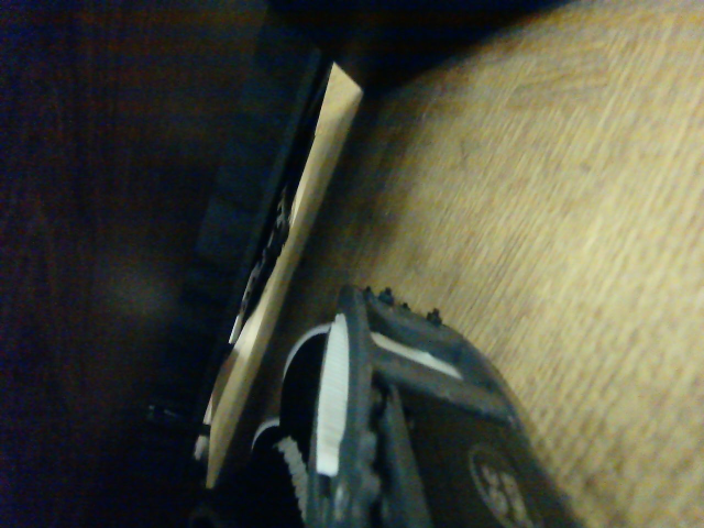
[request] I need to know: is point (320, 250) nearer the camera than point (411, 297) is?
1. Yes
2. No
[reply] 2. No
[request] I need to know: is point (592, 471) nearer the camera than point (561, 217) is?
1. No
2. Yes
[reply] 2. Yes
[request] I need to know: is point (674, 303) nearer the camera than point (595, 36) is?
1. Yes
2. No
[reply] 1. Yes
